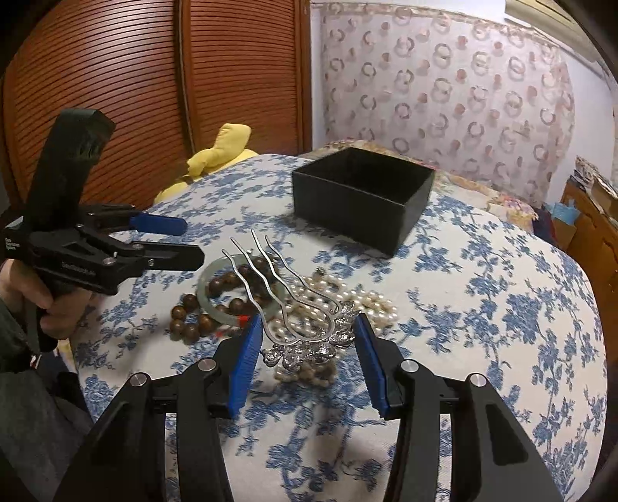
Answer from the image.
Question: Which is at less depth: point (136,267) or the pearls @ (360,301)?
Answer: That would be point (136,267).

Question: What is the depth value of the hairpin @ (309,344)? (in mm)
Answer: Close to 126 mm.

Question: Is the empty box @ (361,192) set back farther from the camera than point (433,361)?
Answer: Yep.

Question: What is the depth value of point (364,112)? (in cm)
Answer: Looks like 188.5 cm.

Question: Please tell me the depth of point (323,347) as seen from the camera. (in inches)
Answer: I'd say 4.8 in.

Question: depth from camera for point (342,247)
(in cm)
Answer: 23.5 cm from the camera.

